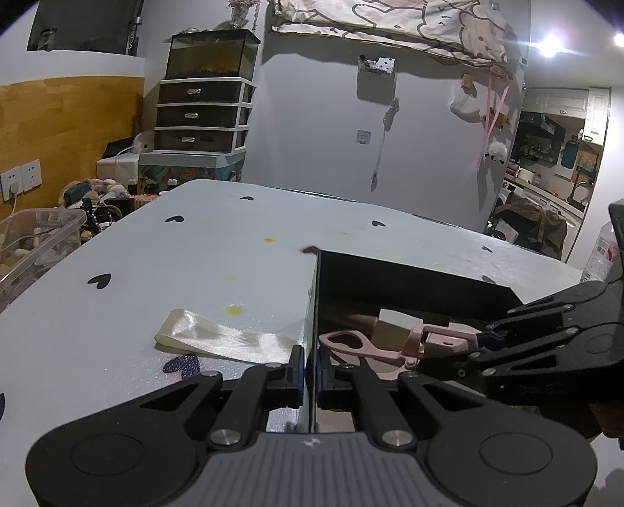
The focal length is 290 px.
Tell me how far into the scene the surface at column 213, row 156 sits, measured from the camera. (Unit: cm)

The surface at column 213, row 156 sits about 84.1 cm away.

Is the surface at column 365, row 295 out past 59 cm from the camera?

no

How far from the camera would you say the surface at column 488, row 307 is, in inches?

Roughly 9.8 in.

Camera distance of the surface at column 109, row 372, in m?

Roughly 0.166 m from the viewpoint.

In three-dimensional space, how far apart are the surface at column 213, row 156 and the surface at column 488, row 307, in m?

Best guess: 0.884 m.

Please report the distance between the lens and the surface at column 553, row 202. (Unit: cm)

Roughly 168.2 cm.

